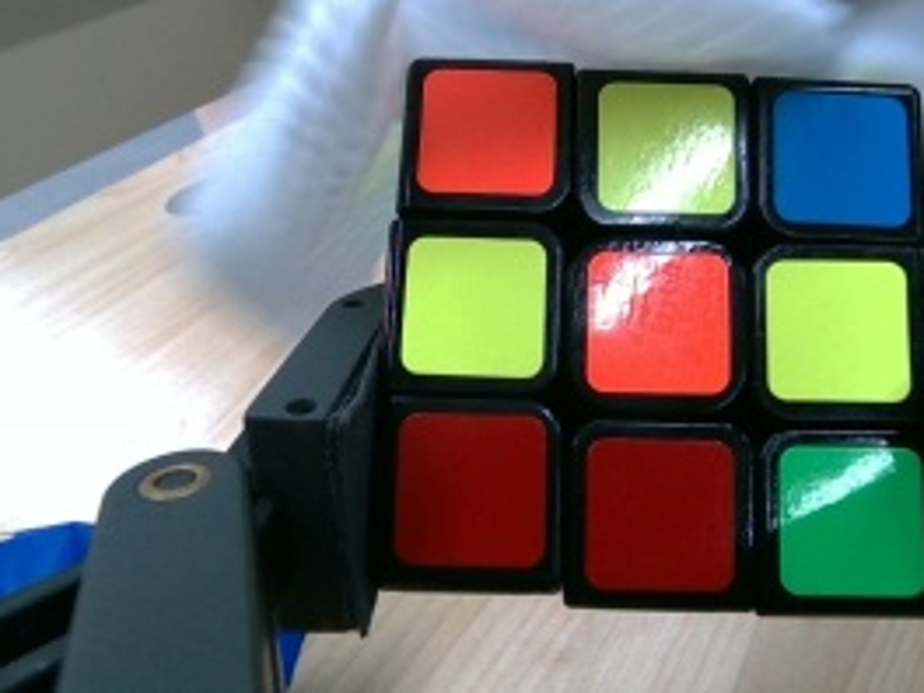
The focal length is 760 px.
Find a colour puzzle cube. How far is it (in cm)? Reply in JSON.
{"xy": [663, 355], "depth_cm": 8.0}
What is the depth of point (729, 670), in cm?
17.5
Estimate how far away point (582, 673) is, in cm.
17.9
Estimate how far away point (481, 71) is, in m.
0.08
